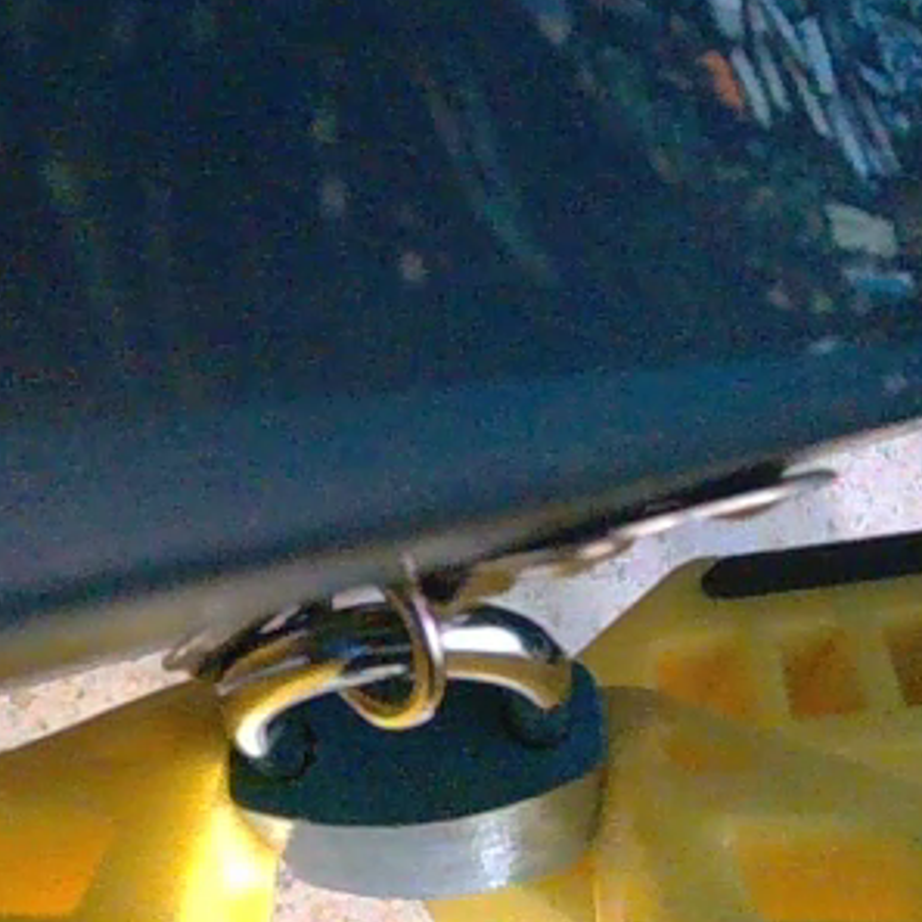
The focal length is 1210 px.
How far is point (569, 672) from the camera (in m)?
0.082
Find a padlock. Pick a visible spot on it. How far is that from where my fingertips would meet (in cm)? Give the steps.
Where the fingertips would meet: pixel (426, 746), depth ~ 9.3 cm
Padlock: pixel (420, 762), depth ~ 7.9 cm
Ahead = object depth - fingertip depth = 7.9 - 9.3 = -1.4 cm
Right of the fingertips ~ -0.1 cm
Down from the fingertips ~ -0.4 cm
Distance = sqrt(ahead**2 + right**2 + down**2) = sqrt((-1.4)**2 + (-0.1)**2 + (-0.4)**2) = 1.5 cm
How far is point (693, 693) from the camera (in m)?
0.130
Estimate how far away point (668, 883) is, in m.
0.063
